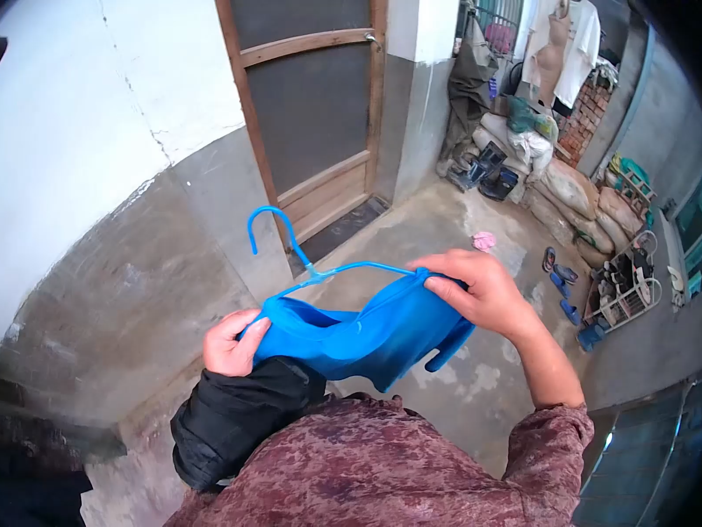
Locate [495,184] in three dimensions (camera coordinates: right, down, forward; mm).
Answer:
(1217, -661, 1945)

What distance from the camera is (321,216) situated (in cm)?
155.7

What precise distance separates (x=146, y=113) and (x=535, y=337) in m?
0.837

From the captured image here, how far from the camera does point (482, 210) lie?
192.1 cm

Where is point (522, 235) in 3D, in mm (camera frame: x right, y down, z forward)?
(1366, -239, 1810)

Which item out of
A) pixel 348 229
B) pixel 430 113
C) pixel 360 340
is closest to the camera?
pixel 360 340

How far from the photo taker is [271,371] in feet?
1.109

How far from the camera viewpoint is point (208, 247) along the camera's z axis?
914 mm

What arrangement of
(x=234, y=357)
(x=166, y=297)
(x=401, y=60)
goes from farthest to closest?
(x=401, y=60) > (x=166, y=297) > (x=234, y=357)

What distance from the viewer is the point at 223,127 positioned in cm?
63.7

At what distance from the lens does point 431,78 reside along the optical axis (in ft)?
3.766

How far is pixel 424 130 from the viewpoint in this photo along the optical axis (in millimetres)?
1443

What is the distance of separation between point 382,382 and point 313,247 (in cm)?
106.4

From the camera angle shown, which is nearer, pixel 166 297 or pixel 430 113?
pixel 166 297

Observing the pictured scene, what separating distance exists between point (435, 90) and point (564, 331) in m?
1.727

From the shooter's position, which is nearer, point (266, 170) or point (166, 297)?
point (166, 297)

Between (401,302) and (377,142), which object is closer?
(401,302)

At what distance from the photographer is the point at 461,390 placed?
51.80 inches

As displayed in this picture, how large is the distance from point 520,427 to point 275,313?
1.222 ft

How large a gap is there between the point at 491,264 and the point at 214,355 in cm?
32.8

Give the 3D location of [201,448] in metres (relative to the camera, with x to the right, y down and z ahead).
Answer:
(-0.177, 0.226, 0.232)

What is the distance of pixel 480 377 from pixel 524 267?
3.004 ft

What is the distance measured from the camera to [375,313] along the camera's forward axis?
0.314m
